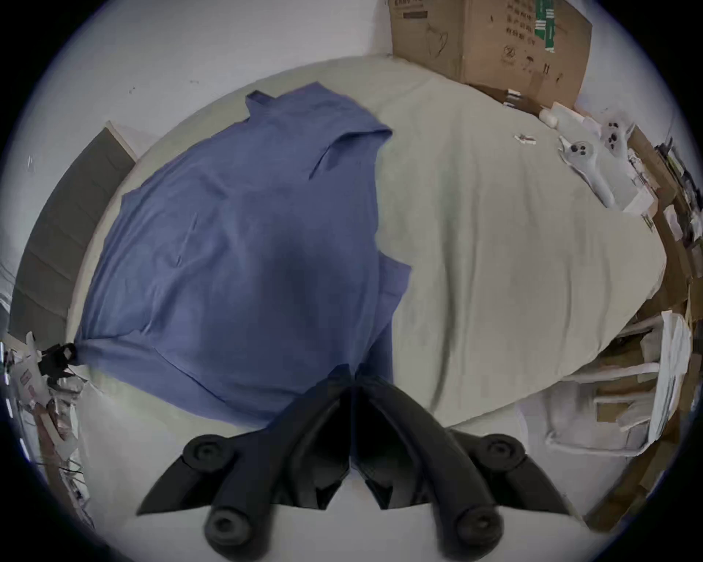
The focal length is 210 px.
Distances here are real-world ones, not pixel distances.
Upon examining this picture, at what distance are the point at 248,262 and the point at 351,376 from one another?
126 mm

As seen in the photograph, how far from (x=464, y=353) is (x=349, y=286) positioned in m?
0.088

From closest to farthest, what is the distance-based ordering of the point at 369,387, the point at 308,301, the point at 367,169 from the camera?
the point at 369,387
the point at 308,301
the point at 367,169

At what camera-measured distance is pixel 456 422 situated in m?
0.098

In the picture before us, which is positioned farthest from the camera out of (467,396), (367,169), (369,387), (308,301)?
(367,169)

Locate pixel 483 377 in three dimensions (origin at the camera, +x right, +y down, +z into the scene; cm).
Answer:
(8.3, 6.0, 10.4)

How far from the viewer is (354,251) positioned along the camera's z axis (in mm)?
150

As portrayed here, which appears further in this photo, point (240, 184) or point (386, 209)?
point (240, 184)

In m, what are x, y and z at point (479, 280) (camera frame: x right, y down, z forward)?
(0.089, -0.001, 0.127)

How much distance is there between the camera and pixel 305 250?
15.8 cm

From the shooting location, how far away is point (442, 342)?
11.6 centimetres

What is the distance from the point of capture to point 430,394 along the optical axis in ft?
0.349

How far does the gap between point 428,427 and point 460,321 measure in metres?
0.080

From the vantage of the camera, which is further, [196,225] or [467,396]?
[196,225]

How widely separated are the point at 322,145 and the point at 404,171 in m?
0.105

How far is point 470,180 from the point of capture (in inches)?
6.46

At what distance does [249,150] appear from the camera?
239mm

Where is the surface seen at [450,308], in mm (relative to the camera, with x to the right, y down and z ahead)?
(64, 18, 123)

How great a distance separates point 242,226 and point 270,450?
180 mm

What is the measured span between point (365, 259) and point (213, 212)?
0.584 ft

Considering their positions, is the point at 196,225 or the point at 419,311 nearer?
the point at 419,311

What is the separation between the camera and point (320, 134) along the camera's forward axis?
22.3cm

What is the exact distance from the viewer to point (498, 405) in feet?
0.313
